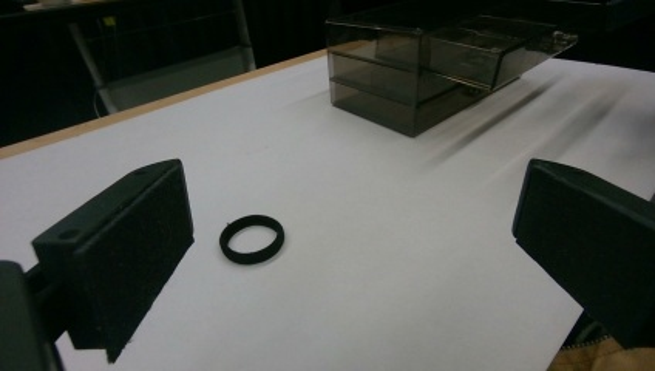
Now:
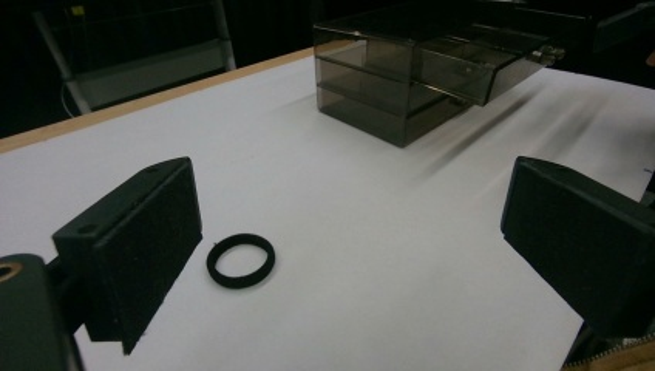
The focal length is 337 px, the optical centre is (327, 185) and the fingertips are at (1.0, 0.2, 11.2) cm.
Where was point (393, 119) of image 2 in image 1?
[403, 109]
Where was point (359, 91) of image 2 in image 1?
[370, 84]
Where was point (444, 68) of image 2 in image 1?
[453, 57]
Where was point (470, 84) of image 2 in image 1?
[480, 72]
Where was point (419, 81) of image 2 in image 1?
[427, 69]
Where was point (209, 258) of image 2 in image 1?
[222, 237]
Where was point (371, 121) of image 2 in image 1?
[383, 112]
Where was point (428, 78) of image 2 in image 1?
[437, 66]
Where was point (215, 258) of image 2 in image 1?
[228, 237]
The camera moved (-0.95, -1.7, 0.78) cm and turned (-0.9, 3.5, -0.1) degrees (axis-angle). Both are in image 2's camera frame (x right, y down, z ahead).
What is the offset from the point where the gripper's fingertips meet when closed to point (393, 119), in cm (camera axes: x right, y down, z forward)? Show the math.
Match in image 1: (403, 109)
Lens distortion: small
Corrected for the turn = (403, 109) rotated by (0.9, -3.5, 0.1) degrees = (382, 104)
Parallax in y = 104 - 119 = -15 px
Pixels from centre = 104 - 185 = -81 px
Depth = (focal length * move down - pixels from centre * move ahead) / parallax = (337 * (-1.7) - (-81) * 0.78) / (-15) = (-572.9 - (-63.18)) / (-15) = -509.72 / (-15) = 34.0 cm
Right of the camera = (x - centre x) * depth / focal length = (393 - 327) * 34.0 / 337 = 6.7 cm
Down from the camera = (y - centre y) * depth / focal length = (119 - 185) * 34.0 / 337 = -6.7 cm
Offset = (right, down, depth) - fingertips = (6.7, -6.7, 34.0) - (1.0, 0.2, 11.2) = (5.7, -6.9, 22.8) cm
Would the fingertips close on that exact spot? no
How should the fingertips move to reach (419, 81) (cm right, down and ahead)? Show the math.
Match in image 1: (427, 69)
Lens distortion: small
Corrected for the turn = (427, 69) rotated by (0.9, -3.5, 0.1) degrees = (406, 65)
Parallax in y = 65 - 81 = -16 px
Pixels from centre = 65 - 185 = -120 px
Depth = (focal length * move down - pixels from centre * move ahead) / parallax = (337 * (-1.7) - (-120) * 0.78) / (-16) = (-572.9 - (-93.6)) / (-16) = -479.3 / (-16) = 30.0 cm
Right of the camera = (x - centre x) * depth / focal length = (419 - 327) * 30.0 / 337 = 8.2 cm
Down from the camera = (y - centre y) * depth / focal length = (81 - 185) * 30.0 / 337 = -9.3 cm
Offset = (right, down, depth) - fingertips = (8.2, -9.3, 30.0) - (1.0, 0.2, 11.2) = (7.2, -9.5, 18.8) cm
Would the fingertips close on that exact spot? no
